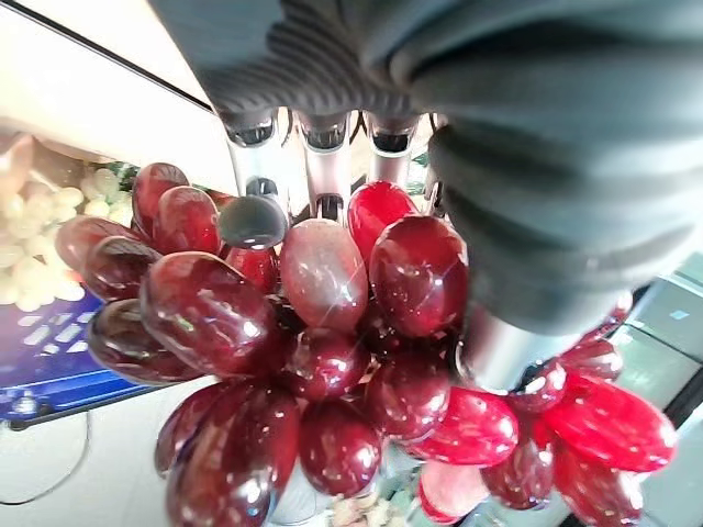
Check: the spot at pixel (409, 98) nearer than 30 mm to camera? nope
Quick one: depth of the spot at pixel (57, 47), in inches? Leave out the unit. 6.7
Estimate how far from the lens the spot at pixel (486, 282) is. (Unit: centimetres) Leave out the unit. 6.7
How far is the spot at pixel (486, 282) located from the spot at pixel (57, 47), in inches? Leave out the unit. 9.3
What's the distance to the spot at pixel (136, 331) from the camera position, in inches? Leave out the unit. 3.7
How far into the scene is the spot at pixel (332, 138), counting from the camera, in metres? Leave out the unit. 0.128
